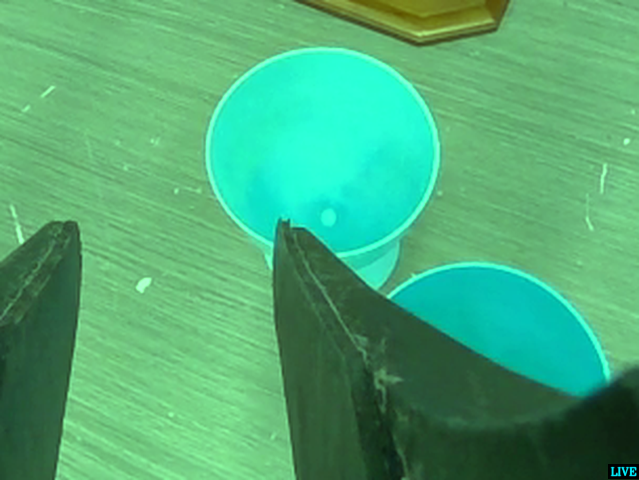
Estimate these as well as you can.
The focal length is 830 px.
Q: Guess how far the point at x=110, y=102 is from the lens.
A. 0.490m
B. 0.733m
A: A. 0.490m
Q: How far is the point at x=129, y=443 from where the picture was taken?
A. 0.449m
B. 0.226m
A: A. 0.449m
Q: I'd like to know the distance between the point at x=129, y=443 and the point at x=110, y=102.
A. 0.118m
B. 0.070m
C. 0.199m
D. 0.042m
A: C. 0.199m
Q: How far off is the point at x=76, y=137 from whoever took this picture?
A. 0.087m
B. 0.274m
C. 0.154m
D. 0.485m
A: D. 0.485m
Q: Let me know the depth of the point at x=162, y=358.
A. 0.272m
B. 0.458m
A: B. 0.458m
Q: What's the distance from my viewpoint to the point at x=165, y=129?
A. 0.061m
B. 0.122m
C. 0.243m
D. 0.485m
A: D. 0.485m
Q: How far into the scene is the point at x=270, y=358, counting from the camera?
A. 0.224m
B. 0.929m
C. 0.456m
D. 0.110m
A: C. 0.456m
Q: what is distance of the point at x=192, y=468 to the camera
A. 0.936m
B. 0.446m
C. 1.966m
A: B. 0.446m
